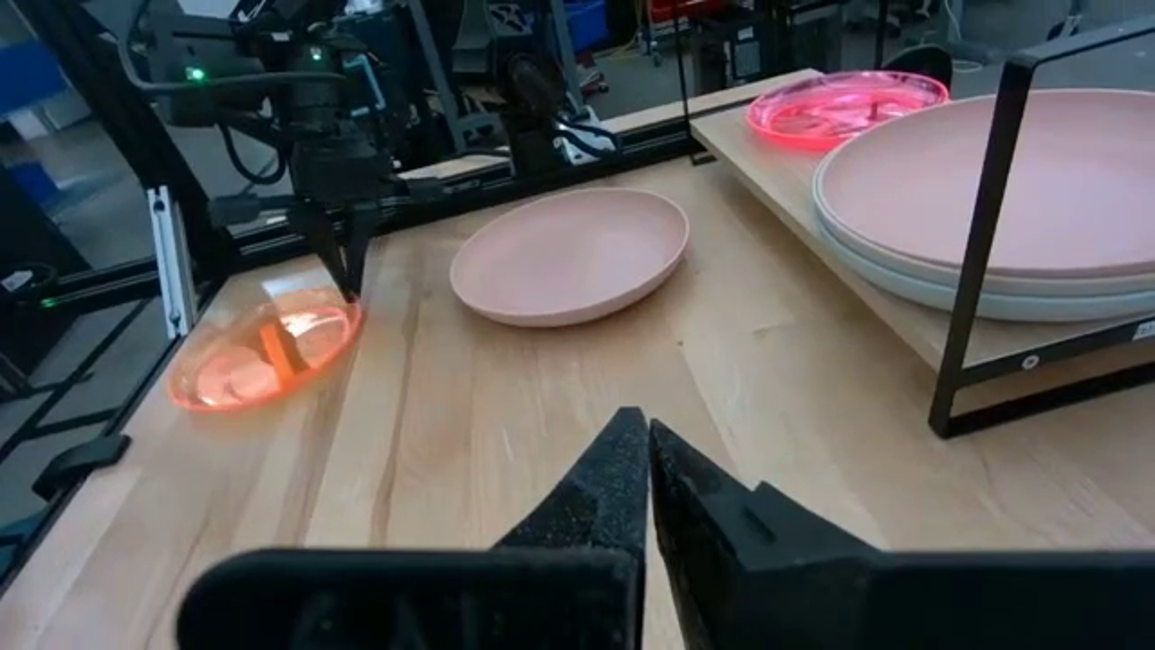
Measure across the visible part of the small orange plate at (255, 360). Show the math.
Actual size ≈ 16.1 cm
Edge pixels: (168, 386), (362, 315)
Apparent size = √((362 - 168)² + (386 - 315)²) = 207 px
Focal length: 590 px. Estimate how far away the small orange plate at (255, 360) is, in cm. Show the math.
Depth = focal length · actual size / apparent size = 590 · 16.1 / 207 = 45.9 cm
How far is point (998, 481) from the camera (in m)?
0.26
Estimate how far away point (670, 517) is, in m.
0.08
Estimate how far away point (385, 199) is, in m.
0.48
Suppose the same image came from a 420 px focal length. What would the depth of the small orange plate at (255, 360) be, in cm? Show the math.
Depth = focal length · actual size / apparent size = 420 · 16.1 / 207 = 32.7 cm
